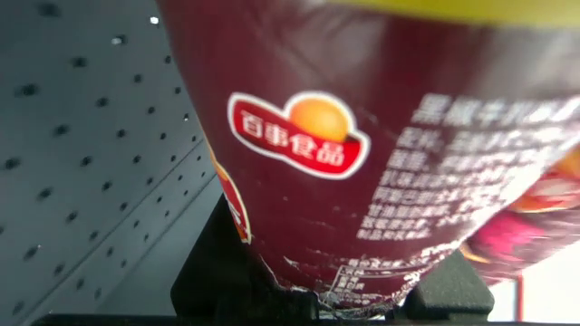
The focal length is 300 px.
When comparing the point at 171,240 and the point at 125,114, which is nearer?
the point at 125,114

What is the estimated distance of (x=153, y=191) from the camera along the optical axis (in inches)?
8.86

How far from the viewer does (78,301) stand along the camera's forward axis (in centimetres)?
19.8

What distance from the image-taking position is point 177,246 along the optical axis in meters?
0.262

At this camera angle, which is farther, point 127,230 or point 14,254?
point 127,230

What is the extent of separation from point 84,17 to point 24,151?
0.066 meters

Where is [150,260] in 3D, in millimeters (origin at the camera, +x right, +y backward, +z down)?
(-117, -248, 79)

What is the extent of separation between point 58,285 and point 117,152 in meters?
0.089

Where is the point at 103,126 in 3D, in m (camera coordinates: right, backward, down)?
(-0.103, -0.163, -0.023)

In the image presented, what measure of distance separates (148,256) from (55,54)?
6.89 inches

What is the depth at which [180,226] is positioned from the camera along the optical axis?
271 millimetres

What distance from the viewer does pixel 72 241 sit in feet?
0.574

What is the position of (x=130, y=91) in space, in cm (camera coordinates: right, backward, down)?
(-9.2, -17.0, -4.4)

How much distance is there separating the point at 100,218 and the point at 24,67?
0.101m

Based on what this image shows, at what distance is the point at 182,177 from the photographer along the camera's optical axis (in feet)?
0.828

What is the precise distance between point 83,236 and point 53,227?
2.3cm

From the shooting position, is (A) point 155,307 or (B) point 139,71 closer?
(B) point 139,71

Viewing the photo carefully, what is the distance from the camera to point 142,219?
0.742 ft

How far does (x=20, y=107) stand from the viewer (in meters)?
0.124

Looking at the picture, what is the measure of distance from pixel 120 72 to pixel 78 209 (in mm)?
82

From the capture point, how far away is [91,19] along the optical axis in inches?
5.35
